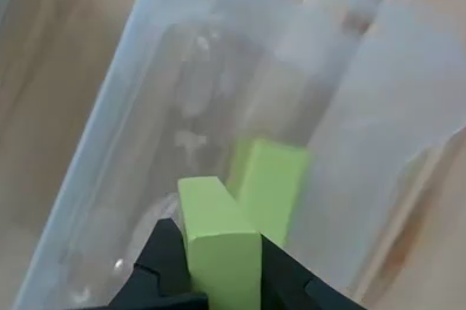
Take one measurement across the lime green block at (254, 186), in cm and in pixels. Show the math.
Actual size ≈ 3.7 cm
Opposite edges: (228, 179), (297, 199)
Apparent size = √((297 - 228)² + (199 - 179)²) = 72 px
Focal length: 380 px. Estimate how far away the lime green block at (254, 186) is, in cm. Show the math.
Depth = focal length · actual size / apparent size = 380 · 3.7 / 72 = 19.5 cm
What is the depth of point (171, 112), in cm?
21.2
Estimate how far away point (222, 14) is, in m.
0.21
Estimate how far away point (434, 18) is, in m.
0.23
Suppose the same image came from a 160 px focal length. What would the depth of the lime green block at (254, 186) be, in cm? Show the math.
Depth = focal length · actual size / apparent size = 160 · 3.7 / 72 = 8.2 cm
